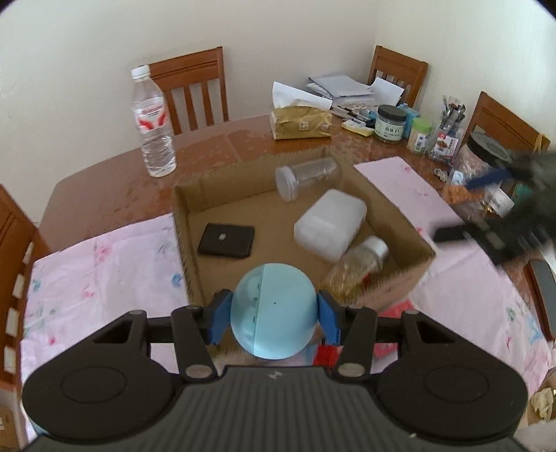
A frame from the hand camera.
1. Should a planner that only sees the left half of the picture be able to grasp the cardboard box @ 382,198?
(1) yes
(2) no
(2) no
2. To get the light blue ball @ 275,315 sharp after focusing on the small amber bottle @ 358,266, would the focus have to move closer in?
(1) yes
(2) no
(1) yes
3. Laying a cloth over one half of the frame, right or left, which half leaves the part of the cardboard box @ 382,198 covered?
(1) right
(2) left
(1) right
